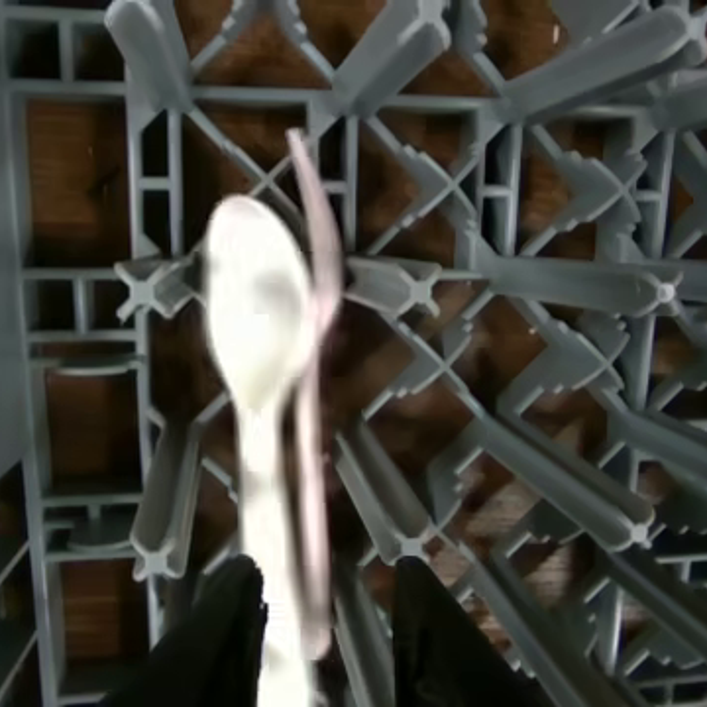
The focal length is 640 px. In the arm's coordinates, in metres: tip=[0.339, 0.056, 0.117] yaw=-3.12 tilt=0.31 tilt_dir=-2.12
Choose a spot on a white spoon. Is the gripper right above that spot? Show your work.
White spoon: at (256, 317)
Where the gripper would land: (275, 428)
Gap right in the picture ≈ -0.005 m
Gap up in the picture ≈ 0.031 m
Picture right, in the arm's axes = (cos(yaw), sin(yaw)) = (cos(-3.12), sin(-3.12)) = (-1.000, -0.022)
Picture up, in the arm's axes = (-sin(yaw), cos(yaw)) = (0.022, -1.000)
Move = gap right · picture right + gap up · picture up = -0.005 · (-1.000, -0.022) + 0.031 · (0.022, -1.000) = (0.006, -0.031) m
New position = tip + move = (0.339, 0.056) + (0.006, -0.031) = (0.345, 0.025) m
Distance to move = √(0.006² + (-0.031)²) = 0.032 m
Lined up (within 0.02 m)? 0.032 ≥ 0.02, so no
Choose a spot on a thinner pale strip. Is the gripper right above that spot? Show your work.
Thinner pale strip: at (317, 258)
Where the gripper would land: (275, 428)
Gap right in the picture ≈ 0.012 m
Gap up in the picture ≈ 0.047 m
Picture right, in the arm's axes = (cos(yaw), sin(yaw)) = (cos(-3.12), sin(-3.12)) = (-1.000, -0.022)
Picture up, in the arm's axes = (-sin(yaw), cos(yaw)) = (0.022, -1.000)
Move = gap right · picture right + gap up · picture up = 0.012 · (-1.000, -0.022) + 0.047 · (0.022, -1.000) = (-0.011, -0.047) m
New position = tip + move = (0.339, 0.056) + (-0.011, -0.047) = (0.328, 0.009) m
Distance to move = √((-0.011)² + (-0.047)²) = 0.048 m
Lined up (within 0.02 m)? 0.048 ≥ 0.02, so no
